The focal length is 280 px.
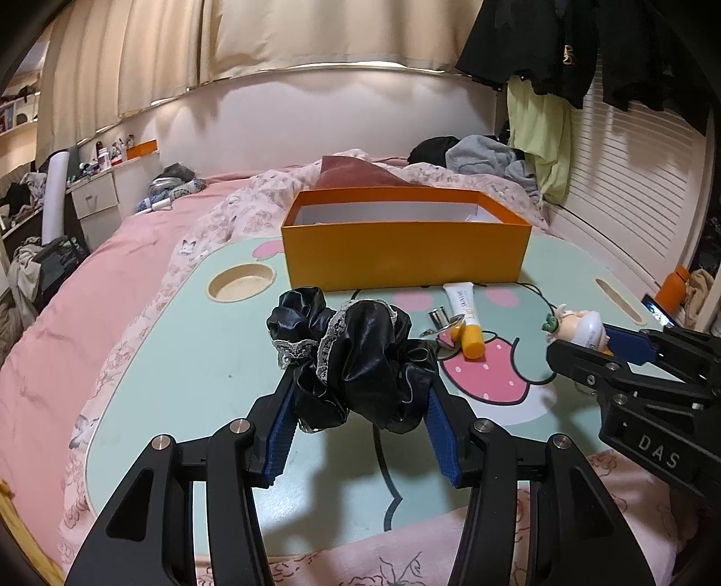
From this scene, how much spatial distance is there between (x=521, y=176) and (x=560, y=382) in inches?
41.82

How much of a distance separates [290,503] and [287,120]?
142.5 cm

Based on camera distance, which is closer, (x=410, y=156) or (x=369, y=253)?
(x=369, y=253)

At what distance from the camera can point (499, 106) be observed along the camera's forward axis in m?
1.03

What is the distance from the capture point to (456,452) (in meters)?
0.07

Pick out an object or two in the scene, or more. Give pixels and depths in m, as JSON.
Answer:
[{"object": "black satin scrunchie", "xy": [347, 356], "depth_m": 0.097}, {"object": "open orange box", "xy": [405, 256], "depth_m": 0.237}, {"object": "lap table", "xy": [180, 360], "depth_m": 0.185}]

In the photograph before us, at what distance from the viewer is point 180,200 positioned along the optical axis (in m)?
1.05

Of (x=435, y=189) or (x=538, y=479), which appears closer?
(x=538, y=479)

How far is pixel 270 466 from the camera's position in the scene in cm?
6.2

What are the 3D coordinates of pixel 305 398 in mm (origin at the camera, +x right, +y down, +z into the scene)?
(-19, 34, 93)

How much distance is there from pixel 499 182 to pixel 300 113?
3.117 feet

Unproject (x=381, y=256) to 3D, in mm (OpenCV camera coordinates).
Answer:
(19, -40, 236)

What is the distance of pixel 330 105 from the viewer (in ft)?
3.51

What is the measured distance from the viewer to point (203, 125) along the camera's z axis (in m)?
1.04

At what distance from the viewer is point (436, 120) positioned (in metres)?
1.12

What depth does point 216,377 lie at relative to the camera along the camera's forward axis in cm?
17.4

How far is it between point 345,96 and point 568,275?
4.101 ft

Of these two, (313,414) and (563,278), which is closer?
(313,414)
